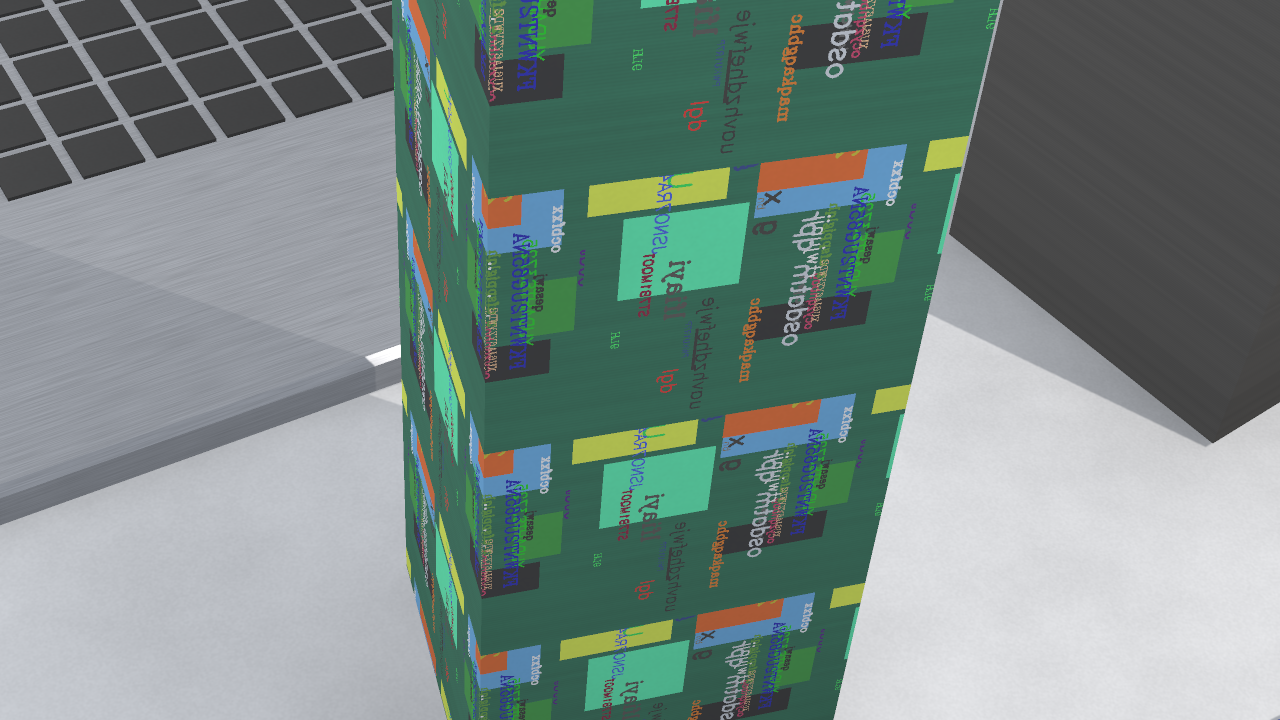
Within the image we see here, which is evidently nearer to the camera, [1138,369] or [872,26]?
[872,26]

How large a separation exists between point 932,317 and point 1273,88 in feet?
0.365

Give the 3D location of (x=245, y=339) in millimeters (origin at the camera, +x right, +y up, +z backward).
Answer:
(-91, 5, -446)

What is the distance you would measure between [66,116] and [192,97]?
0.106ft

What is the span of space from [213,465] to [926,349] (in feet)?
0.568

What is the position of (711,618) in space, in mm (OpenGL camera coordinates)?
(13, -45, -342)

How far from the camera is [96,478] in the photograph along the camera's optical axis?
42.1 cm

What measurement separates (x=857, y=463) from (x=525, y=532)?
2.24 inches

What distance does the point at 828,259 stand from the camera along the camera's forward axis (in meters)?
0.287

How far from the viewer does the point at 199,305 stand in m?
0.453

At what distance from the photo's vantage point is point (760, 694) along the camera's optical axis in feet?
1.191

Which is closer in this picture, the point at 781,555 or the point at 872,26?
the point at 872,26

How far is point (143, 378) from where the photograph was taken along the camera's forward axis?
0.435 metres

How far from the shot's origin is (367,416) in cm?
44.8

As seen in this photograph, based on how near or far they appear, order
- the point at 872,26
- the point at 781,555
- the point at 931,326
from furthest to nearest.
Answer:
the point at 931,326 → the point at 781,555 → the point at 872,26

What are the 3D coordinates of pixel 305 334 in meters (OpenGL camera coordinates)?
(-0.077, 0.006, -0.449)

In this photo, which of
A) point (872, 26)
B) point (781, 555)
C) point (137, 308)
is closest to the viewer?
point (872, 26)

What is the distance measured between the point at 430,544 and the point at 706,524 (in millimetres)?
72

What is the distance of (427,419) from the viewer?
35.0 centimetres

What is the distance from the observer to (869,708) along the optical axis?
0.398m

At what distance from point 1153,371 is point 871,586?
0.314ft

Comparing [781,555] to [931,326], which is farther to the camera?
[931,326]

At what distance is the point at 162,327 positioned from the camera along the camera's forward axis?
0.447 metres
